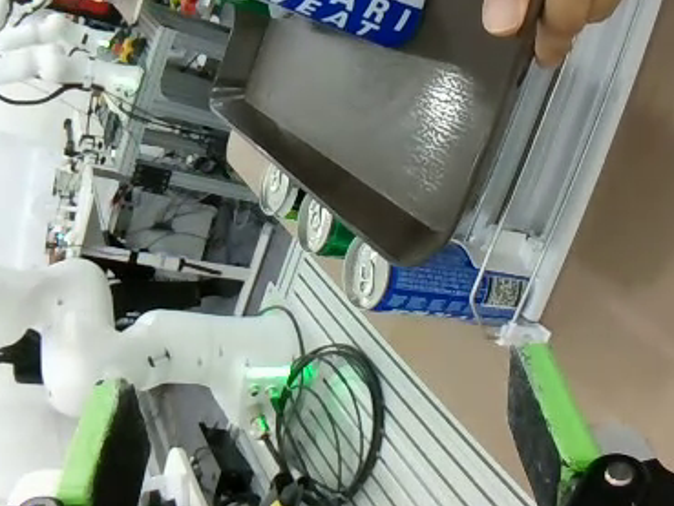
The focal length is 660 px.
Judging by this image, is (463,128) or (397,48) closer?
(463,128)

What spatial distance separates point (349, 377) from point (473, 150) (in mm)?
649

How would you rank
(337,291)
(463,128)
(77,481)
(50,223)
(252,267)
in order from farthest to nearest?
(252,267), (50,223), (337,291), (463,128), (77,481)

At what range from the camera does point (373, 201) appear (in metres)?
0.395

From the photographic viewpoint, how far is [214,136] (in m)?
3.020

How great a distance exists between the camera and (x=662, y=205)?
39.7cm

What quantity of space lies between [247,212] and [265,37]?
2667 millimetres

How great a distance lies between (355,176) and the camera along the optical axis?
0.428 metres

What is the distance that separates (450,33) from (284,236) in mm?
2527

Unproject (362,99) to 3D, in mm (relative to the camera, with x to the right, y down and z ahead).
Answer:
(16, -100, 425)

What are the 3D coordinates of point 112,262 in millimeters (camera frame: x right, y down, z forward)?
(-1050, 55, 2983)

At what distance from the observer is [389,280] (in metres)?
0.408

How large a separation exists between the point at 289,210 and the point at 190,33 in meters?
2.268

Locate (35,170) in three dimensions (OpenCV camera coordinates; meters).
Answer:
(-1.265, -0.322, 2.566)

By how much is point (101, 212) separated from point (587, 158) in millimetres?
2822

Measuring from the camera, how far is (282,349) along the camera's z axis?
1.043m

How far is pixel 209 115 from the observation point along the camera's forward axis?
270.0 cm

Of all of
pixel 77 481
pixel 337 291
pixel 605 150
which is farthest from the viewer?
pixel 337 291

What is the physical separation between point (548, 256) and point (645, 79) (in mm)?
146

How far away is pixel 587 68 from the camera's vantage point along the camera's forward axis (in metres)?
0.454

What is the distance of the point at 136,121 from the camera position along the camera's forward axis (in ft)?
8.268

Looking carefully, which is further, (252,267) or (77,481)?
(252,267)

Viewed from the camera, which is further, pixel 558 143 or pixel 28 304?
pixel 28 304
